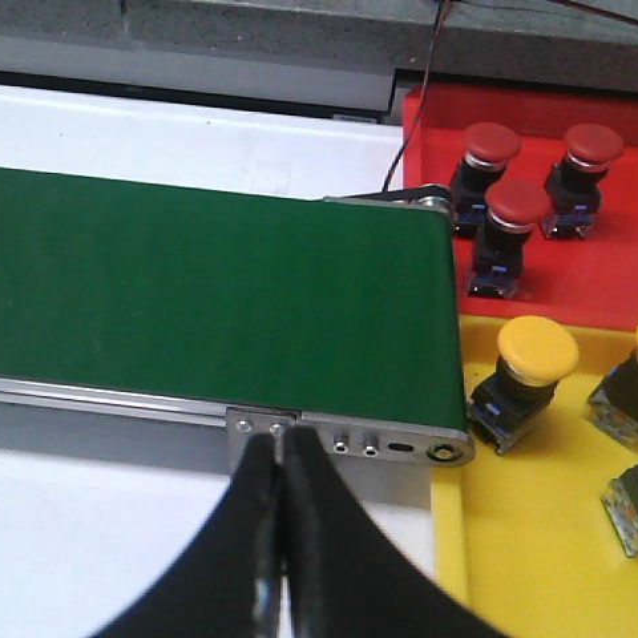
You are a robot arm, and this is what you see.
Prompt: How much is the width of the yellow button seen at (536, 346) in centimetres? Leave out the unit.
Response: 3.6

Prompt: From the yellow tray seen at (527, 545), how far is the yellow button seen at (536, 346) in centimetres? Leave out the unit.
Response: 10.1

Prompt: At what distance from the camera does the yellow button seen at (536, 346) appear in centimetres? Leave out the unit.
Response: 31.5

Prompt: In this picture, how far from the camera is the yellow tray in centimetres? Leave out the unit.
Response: 32.9

